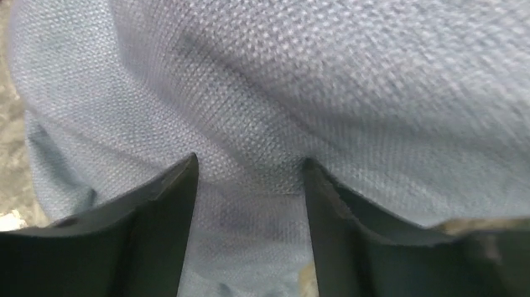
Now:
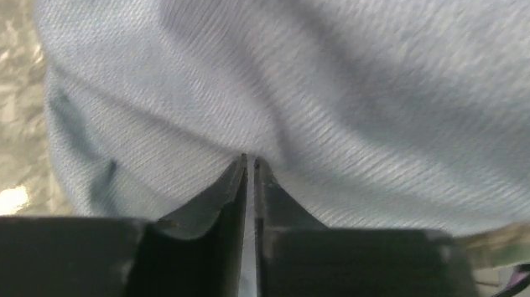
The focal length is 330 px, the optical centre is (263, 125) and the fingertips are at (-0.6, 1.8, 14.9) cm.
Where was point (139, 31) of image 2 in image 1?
[103, 72]
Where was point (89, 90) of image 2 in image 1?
[64, 126]
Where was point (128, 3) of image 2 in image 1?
[91, 47]
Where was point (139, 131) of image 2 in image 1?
[111, 161]
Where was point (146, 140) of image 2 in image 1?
[118, 169]
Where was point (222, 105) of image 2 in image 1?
[179, 134]
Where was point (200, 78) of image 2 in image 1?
[158, 112]
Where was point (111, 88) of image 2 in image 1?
[84, 124]
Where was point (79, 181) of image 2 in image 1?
[63, 208]
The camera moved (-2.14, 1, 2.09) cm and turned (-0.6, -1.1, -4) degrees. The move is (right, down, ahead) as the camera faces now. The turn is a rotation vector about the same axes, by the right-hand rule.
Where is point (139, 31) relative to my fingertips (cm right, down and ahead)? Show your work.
In image 1: (103, 72)
Lens distortion: small
Without the rotation = (103, 72) rotated by (0.6, 1.1, 4) degrees = (115, 58)
Shift in y = 58 - 31 = 27 px
Pixels from centre = 58 - 125 = -67 px
Depth = (focal length * move down - pixels from centre * move ahead) / shift = (330 * 1 - (-67) * 2.09) / 27 = (330 - (-140.03)) / 27 = 470.03 / 27 = 17.4 cm
Right of the camera: about -6.6 cm
Down from the camera: about -5.1 cm
From the fingertips = (right, down, depth) - fingertips = (-6.6, -5.1, 17.4) - (-0.6, 1.8, 14.9) = (-6.0, -6.9, 2.5) cm
Between the fingers? no
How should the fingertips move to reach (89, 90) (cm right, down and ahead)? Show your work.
In image 1: (64, 126)
Lens distortion: small
Without the rotation = (64, 126) rotated by (0.6, 1.1, 4) degrees = (73, 109)
Shift in y = 109 - 90 = 19 px
Pixels from centre = 109 - 125 = -16 px
Depth = (focal length * move down - pixels from centre * move ahead) / shift = (330 * 1 - (-16) * 2.09) / 19 = (330 - (-33.44)) / 19 = 363.44 / 19 = 19.1 cm
Right of the camera = (x - centre x) * depth / focal length = (89 - 263) * 19.1 / 330 = -10.1 cm
Down from the camera = (y - centre y) * depth / focal length = (90 - 125) * 19.1 / 330 = -2.0 cm
From the fingertips = (right, down, depth) - fingertips = (-10.1, -2.0, 19.1) - (-0.6, 1.8, 14.9) = (-9.5, -3.8, 4.2) cm
Between the fingers? no
